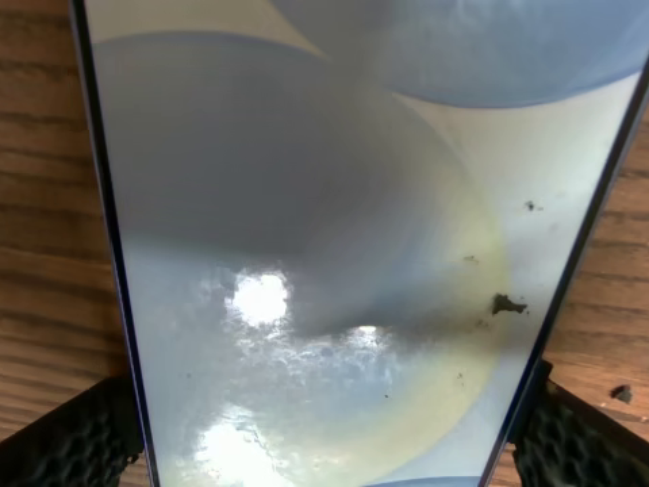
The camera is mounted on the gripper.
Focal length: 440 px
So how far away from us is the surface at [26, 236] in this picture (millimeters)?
76 mm, roughly.
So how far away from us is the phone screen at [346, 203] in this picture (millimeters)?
63 mm, roughly.
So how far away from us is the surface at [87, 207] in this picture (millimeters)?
74 mm, roughly.
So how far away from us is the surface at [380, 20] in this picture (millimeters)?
52 mm, roughly.
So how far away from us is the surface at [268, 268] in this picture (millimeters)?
67 mm, roughly.
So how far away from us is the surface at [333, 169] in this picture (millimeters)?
60 mm, roughly.
